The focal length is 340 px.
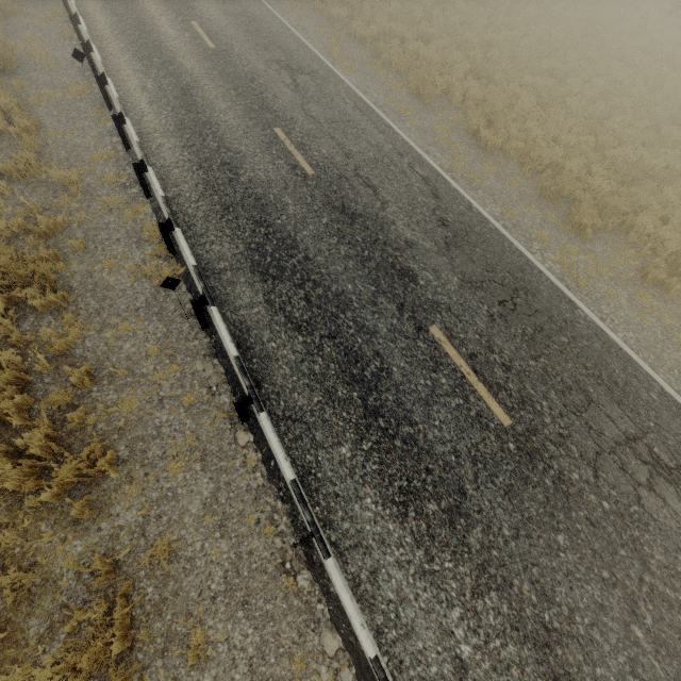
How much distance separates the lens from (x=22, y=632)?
4156mm

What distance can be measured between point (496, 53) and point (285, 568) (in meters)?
19.4

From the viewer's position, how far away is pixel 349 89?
11.5 metres

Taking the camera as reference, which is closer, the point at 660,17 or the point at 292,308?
the point at 292,308

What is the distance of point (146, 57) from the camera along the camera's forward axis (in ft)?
35.9

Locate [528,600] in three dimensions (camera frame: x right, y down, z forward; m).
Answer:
(2.55, 3.53, 4.62)

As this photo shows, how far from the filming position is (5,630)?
417cm

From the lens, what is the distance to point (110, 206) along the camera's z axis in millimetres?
7801

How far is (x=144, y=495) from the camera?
4.98m

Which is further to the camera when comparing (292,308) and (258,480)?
(292,308)

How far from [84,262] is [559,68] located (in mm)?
18998

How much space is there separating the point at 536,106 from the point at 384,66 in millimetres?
5859

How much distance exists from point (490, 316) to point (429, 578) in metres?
4.84

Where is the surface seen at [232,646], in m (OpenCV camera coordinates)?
(-1.35, 3.83, 4.26)

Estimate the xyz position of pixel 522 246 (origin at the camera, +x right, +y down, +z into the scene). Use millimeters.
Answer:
(4560, -2353, 8508)

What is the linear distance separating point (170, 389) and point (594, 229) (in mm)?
11253

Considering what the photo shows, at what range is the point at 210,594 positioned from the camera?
14.7 feet

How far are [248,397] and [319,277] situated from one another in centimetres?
317

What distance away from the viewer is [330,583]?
459cm

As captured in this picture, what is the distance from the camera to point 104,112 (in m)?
9.57

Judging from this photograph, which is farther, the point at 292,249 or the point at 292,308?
the point at 292,249

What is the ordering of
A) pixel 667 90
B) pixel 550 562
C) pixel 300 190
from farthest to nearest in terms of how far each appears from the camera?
pixel 667 90
pixel 300 190
pixel 550 562

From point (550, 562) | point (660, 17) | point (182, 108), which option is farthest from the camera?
point (660, 17)
